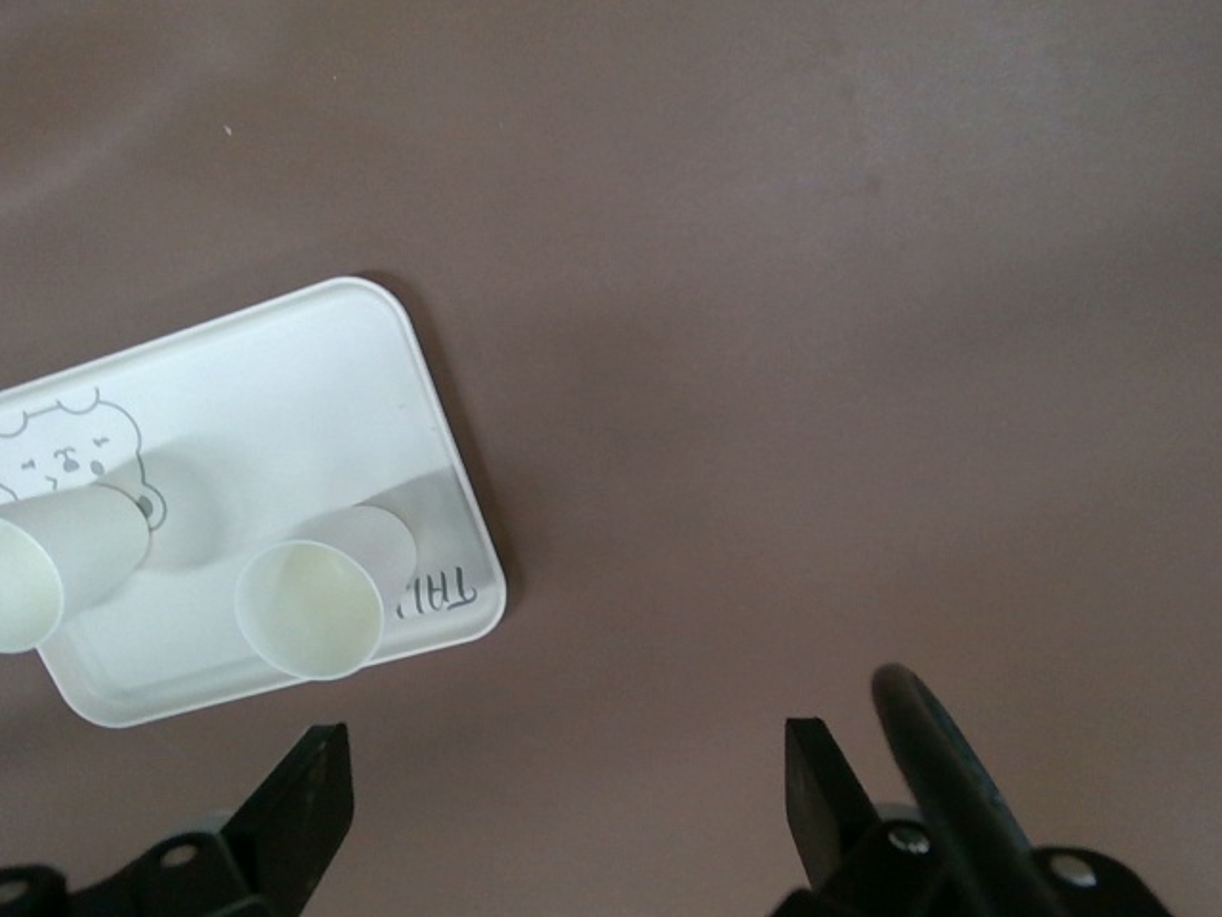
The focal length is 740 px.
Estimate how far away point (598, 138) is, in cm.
37.5
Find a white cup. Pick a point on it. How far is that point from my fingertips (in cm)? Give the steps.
Where the fingertips would meet: at (566, 730), depth: about 16.4 cm
White cup: at (291, 621), depth: about 38.5 cm
Forward = object depth - fingertip depth = 38.5 - 16.4 = 22.1 cm
Right of the fingertips: about -15.8 cm
Down from the fingertips: about 2.4 cm
Straight-line distance = sqrt(forward^2 + right^2 + down^2) = sqrt(22.1^2 + (-15.8)^2 + 2.4^2) = 27.3 cm
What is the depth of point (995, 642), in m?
0.435
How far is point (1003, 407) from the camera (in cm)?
39.8
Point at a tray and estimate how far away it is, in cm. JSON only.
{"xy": [264, 419], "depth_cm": 42.4}
